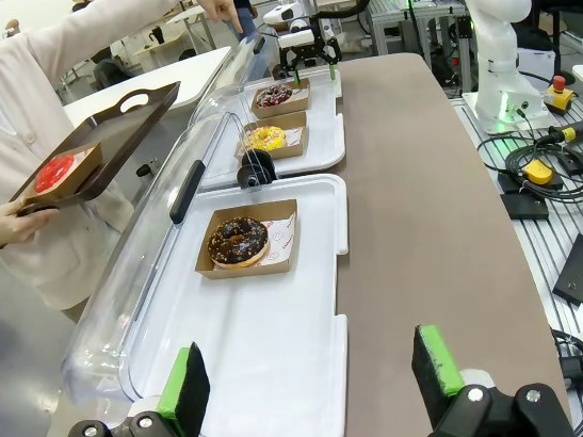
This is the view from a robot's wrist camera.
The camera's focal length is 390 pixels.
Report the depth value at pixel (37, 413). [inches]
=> 54.3
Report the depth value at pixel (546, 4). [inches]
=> 73.7
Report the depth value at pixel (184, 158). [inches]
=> 18.2
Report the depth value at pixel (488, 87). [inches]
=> 34.5
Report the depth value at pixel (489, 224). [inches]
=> 20.0
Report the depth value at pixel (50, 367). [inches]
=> 61.7
